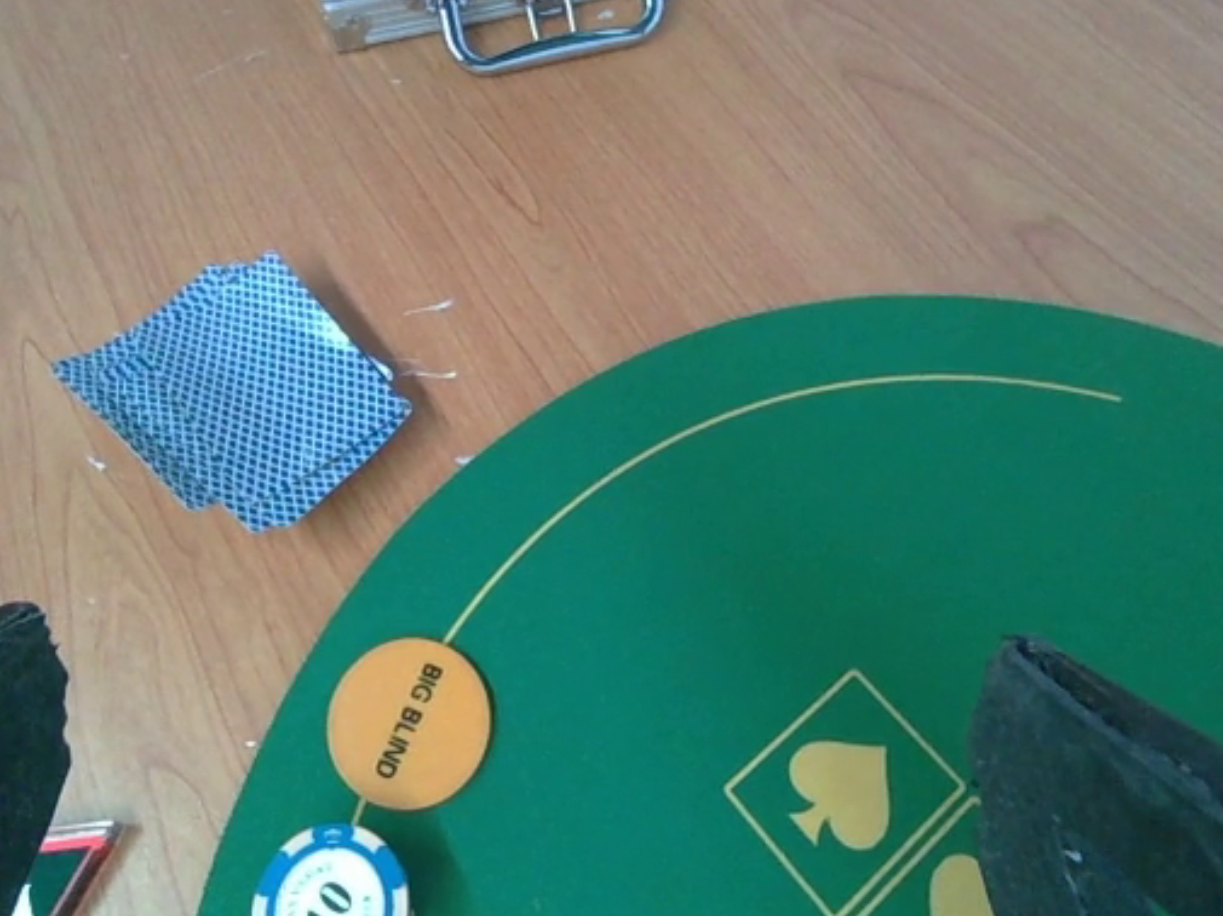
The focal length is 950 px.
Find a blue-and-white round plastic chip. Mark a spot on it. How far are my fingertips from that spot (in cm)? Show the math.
Where the fingertips would meet: at (527, 660), depth ≈ 9.6 cm
Blue-and-white round plastic chip: at (337, 873), depth ≈ 24.4 cm
Forward = object depth - fingertip depth = 24.4 - 9.6 = 14.8 cm
Right of the fingertips ≈ -4.7 cm
Down from the fingertips ≈ 10.6 cm
Straight-line distance = √(forward² + right² + down²) = √(14.8² + (-4.7)² + 10.6²) = 18.8 cm
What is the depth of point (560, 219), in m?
0.392
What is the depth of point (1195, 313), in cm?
35.5
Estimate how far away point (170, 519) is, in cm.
32.7
